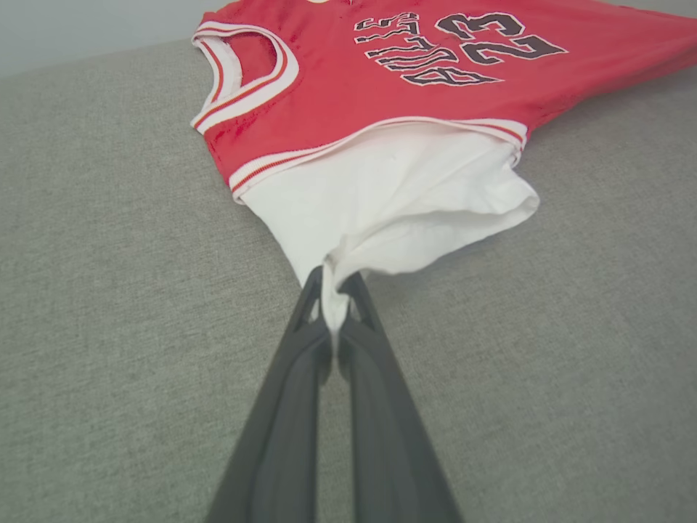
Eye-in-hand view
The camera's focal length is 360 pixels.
- the surface at (653,248) to the surface at (197,156) straight line: 28.3 cm
- the surface at (355,38) depth estimate: 31.5 cm
- farthest of the surface at (294,132) and the surface at (3,488): The surface at (294,132)
